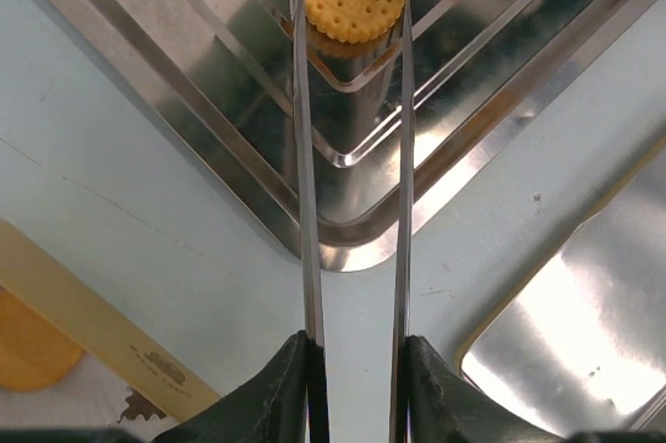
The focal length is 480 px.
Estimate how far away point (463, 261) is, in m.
0.23
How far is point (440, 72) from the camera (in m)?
0.22
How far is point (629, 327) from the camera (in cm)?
25.5
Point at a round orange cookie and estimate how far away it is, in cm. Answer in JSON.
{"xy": [345, 17], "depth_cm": 20.2}
